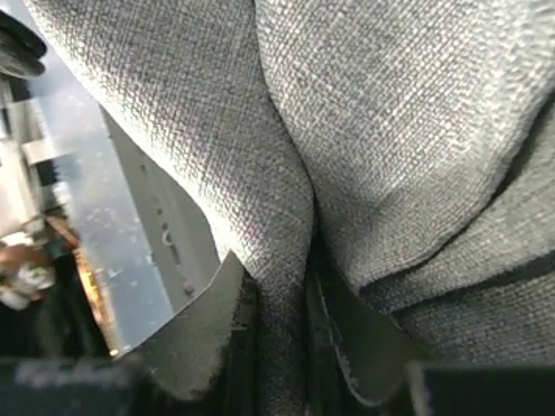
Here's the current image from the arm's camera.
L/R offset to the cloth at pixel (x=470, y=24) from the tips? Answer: right 1.1 in
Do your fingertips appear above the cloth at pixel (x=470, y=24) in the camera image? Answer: no
